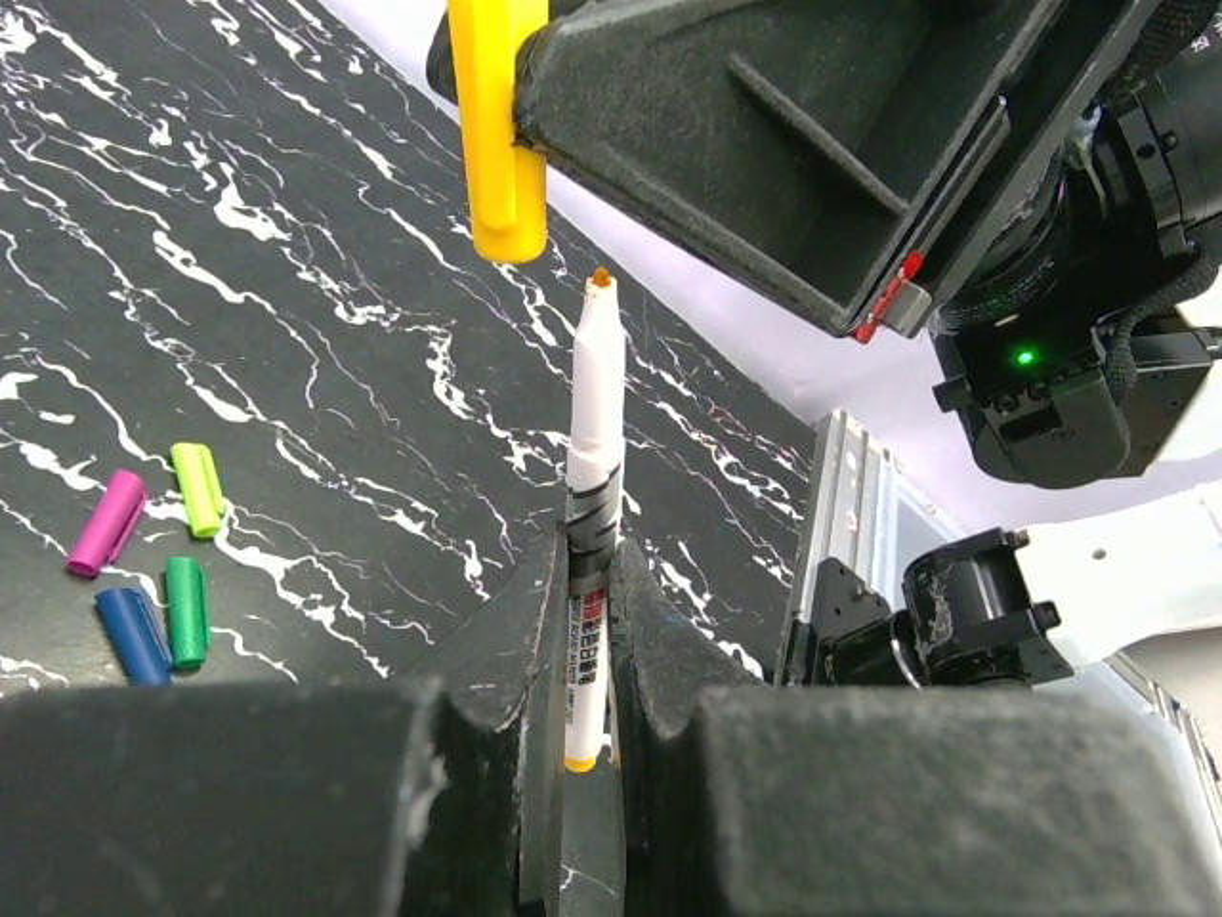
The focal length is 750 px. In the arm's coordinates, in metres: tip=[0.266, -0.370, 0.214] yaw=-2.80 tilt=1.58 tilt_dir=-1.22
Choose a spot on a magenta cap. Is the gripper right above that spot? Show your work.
Magenta cap: pixel (111, 524)
Going straight down, the gripper lands at: (280, 802)
Offset right in the picture ≈ -0.090 m
Offset up in the picture ≈ 0.081 m
Picture right, in the arm's axes = (cos(yaw), sin(yaw)) = (cos(-2.80), sin(-2.80)) = (-0.942, -0.335)
Picture up, in the arm's axes = (-sin(yaw), cos(yaw)) = (0.335, -0.942)
Move = offset right × picture right + offset up × picture up = -0.090 × (-0.942, -0.335) + 0.081 × (0.335, -0.942) = (0.112, -0.046) m
Goal = tip + move = (0.266, -0.370) + (0.112, -0.046) = (0.378, -0.416) m
Distance to move = √(0.112² + (-0.046)²) = 0.121 m
Lined up (within 0.02 m)? 0.121 ≥ 0.02, so no
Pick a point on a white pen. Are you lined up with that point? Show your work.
White pen: pixel (596, 440)
Going straight down, the gripper lands at: (280, 802)
Offset right in the picture ≈ -0.019 m, after correcting for the viewing angle (in raw pixels, the point is right of the landing spot)
Offset up in the picture ≈ 0.000 m
Picture right, in the arm's axes = (cos(yaw), sin(yaw)) = (cos(-2.80), sin(-2.80)) = (-0.942, -0.335)
Picture up, in the arm's axes = (-sin(yaw), cos(yaw)) = (0.335, -0.942)
Move = offset right × picture right + offset up × picture up = -0.019 × (-0.942, -0.335) + 0.000 × (0.335, -0.942) = (0.018, 0.006) m
Goal = tip + move = (0.266, -0.370) + (0.018, 0.006) = (0.284, -0.364) m
Distance to move = √(0.018² + 0.006²) = 0.019 m
Lined up (within 0.02 m)? 0.019 < 0.02, so yes
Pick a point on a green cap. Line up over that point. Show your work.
Green cap: pixel (184, 574)
Going straight down, the gripper lands at: (280, 802)
Offset right in the picture ≈ -0.060 m
Offset up in the picture ≈ 0.069 m
Picture right, in the arm's axes = (cos(yaw), sin(yaw)) = (cos(-2.80), sin(-2.80)) = (-0.942, -0.335)
Picture up, in the arm's axes = (-sin(yaw), cos(yaw)) = (0.335, -0.942)
Move = offset right × picture right + offset up × picture up = -0.060 × (-0.942, -0.335) + 0.069 × (0.335, -0.942) = (0.080, -0.045) m
Goal = tip + move = (0.266, -0.370) + (0.080, -0.045) = (0.346, -0.415) m
Distance to move = √(0.080² + (-0.045)²) = 0.092 m
Already lined up (within 0.02 m)? 0.092 ≥ 0.02, so no
